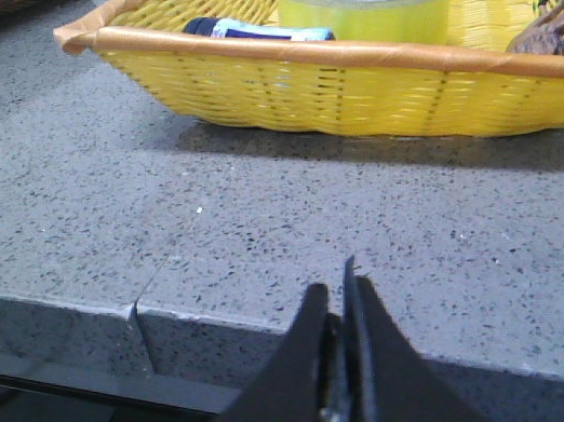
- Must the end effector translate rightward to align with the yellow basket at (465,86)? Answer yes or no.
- yes
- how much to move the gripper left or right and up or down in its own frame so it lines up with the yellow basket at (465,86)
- right by 5.7 centimeters / up by 2.4 centimeters
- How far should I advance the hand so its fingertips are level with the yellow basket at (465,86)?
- 14.4 centimeters
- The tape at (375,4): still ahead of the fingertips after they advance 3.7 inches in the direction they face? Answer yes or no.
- yes
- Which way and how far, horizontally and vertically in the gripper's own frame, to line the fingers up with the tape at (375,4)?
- right by 2.1 centimeters / up by 5.6 centimeters
